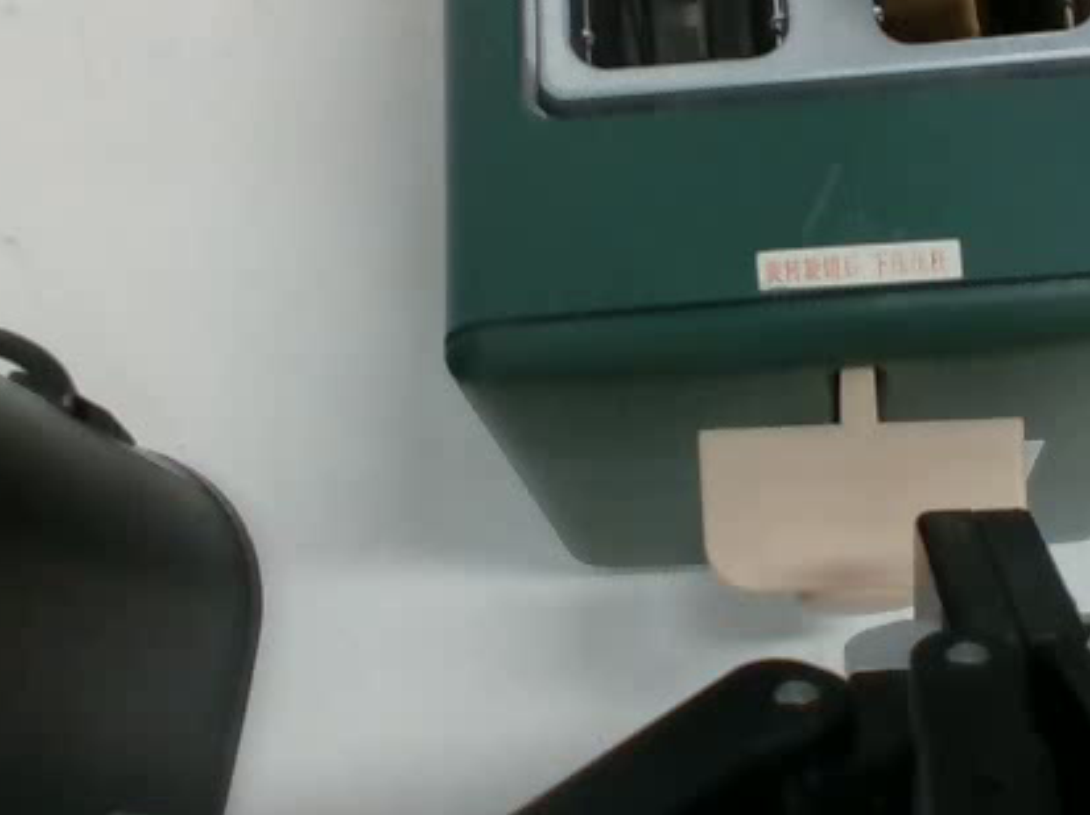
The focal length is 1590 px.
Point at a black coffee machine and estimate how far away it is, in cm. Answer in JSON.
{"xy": [35, 681], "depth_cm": 29.4}
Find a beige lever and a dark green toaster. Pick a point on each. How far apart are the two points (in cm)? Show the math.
Beige lever: at (837, 510), depth ~ 24.0 cm
Dark green toaster: at (853, 127), depth ~ 24.4 cm
Offset across the image ~ 5.8 cm
Depth offset = 24.4 - 24.0 = 0.4 cm
Distance = sqrt(offset across the image**2 + depth offset**2) = sqrt(5.8**2 + 0.4**2) = 5.8 cm
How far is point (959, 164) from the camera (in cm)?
24.1
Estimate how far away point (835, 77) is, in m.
0.246
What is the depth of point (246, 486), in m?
0.402
